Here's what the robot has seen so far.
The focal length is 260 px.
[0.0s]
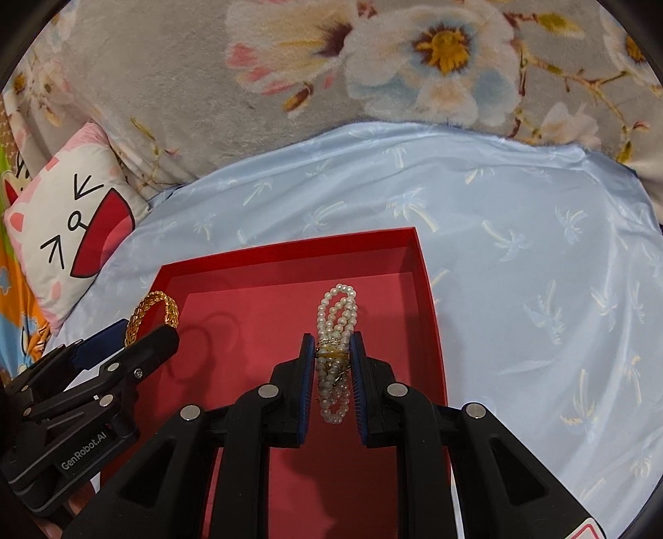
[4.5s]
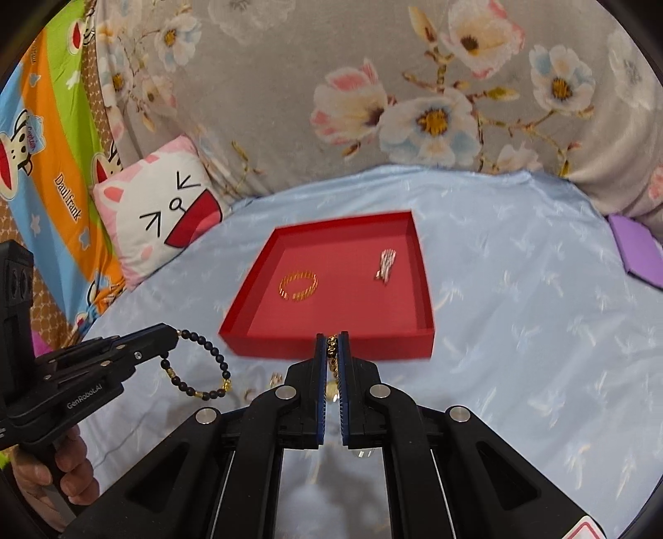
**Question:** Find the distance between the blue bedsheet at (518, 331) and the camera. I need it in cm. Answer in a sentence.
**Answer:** That's 23.8 cm.

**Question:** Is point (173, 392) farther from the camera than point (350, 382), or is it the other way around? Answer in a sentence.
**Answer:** Point (173, 392) is further away.

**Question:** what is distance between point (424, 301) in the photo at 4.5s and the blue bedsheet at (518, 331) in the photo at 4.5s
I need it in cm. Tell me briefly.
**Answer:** Just about 12.5 cm.

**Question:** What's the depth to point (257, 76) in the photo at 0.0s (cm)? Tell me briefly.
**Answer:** Depth: 24.3 cm.

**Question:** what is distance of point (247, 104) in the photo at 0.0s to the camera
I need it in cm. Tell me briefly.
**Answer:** 28.4 cm from the camera.

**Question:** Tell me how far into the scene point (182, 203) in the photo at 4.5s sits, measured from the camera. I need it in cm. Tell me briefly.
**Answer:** Maybe 56.3 cm.

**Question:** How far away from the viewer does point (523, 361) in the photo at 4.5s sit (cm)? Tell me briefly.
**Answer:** 20.9 cm, roughly.

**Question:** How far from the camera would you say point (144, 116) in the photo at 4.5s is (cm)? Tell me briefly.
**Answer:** Depth: 51.4 cm.

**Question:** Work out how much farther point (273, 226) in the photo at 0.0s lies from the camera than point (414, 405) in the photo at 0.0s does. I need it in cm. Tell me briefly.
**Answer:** Looks like 20.1 cm.

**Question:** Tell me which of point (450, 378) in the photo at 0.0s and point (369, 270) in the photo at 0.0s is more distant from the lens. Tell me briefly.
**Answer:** Point (369, 270) in the photo at 0.0s, I'd say.

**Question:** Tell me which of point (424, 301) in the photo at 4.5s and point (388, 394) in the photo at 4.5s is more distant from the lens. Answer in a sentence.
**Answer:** I think point (424, 301) in the photo at 4.5s.

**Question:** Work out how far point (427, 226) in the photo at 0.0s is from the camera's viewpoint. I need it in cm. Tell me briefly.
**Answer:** About 21.8 cm from the camera.

